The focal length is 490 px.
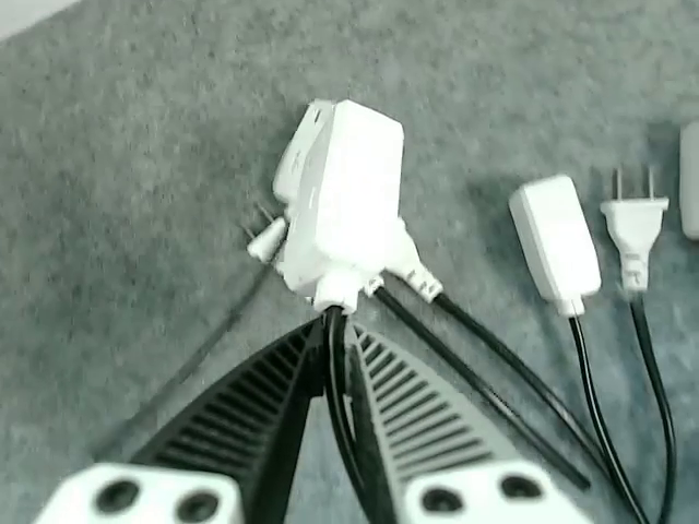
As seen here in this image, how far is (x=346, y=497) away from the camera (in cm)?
23.1

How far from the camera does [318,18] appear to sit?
245 millimetres

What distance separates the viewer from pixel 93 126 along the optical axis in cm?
26.2

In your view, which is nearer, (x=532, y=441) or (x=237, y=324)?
(x=532, y=441)

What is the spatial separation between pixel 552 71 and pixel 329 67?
104mm

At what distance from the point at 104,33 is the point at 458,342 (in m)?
0.244

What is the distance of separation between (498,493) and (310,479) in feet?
0.587

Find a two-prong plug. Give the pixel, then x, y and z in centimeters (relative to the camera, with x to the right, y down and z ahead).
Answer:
(264, 236), at (-4.1, -1.2, 23.5)

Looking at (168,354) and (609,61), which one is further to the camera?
(168,354)

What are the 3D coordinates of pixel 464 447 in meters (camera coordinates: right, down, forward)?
(0.020, 0.032, 0.085)

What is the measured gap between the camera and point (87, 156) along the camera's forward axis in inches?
10.31

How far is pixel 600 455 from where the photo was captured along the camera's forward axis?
0.211 metres

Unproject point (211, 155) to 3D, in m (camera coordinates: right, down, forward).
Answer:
(-0.070, -0.054, 0.250)

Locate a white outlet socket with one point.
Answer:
(341, 202)

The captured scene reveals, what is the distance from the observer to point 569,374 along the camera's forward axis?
0.712 feet

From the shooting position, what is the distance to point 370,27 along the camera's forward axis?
0.241 m

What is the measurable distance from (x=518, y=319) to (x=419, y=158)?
3.41 inches

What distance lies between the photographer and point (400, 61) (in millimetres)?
237

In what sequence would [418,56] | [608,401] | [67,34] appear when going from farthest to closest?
[67,34] → [418,56] → [608,401]
